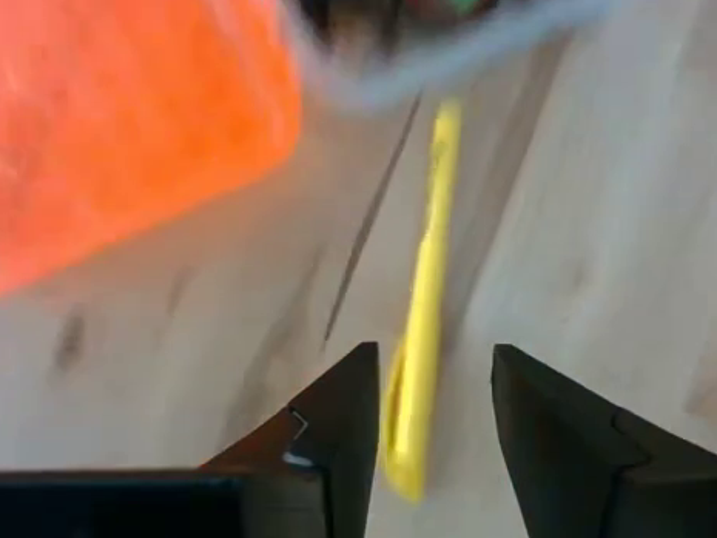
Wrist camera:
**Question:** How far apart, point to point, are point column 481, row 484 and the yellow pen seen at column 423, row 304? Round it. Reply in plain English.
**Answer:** 7 cm

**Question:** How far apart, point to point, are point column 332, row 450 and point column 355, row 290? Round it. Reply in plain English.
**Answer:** 13 cm

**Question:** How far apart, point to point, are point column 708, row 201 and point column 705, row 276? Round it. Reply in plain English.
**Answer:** 3 cm

